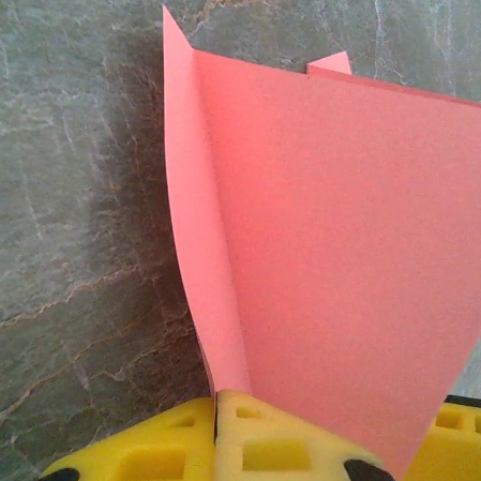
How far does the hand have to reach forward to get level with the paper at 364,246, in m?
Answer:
0.019
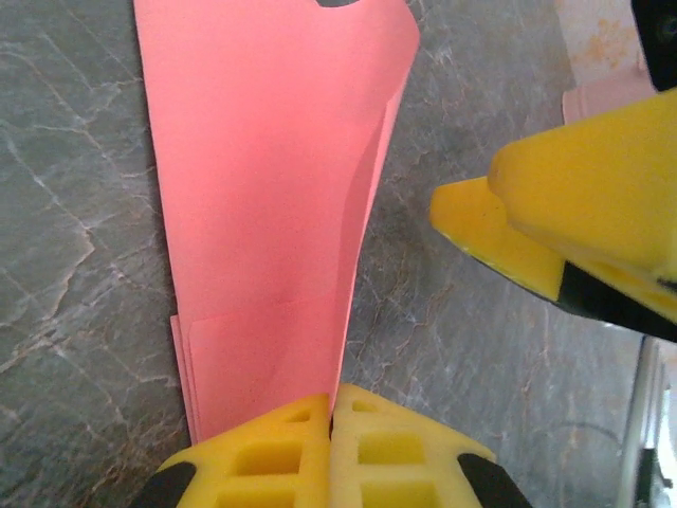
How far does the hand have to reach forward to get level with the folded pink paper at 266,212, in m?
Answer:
0.045
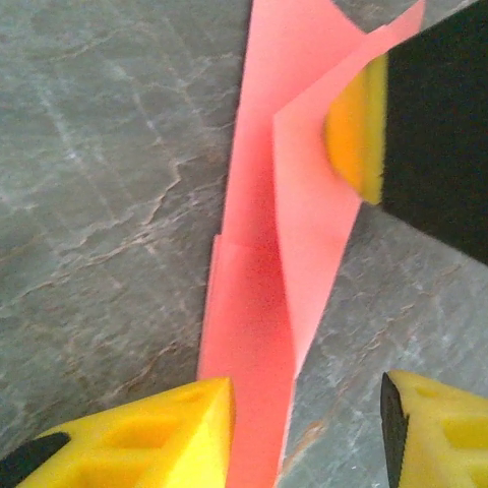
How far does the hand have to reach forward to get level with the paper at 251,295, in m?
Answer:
0.035
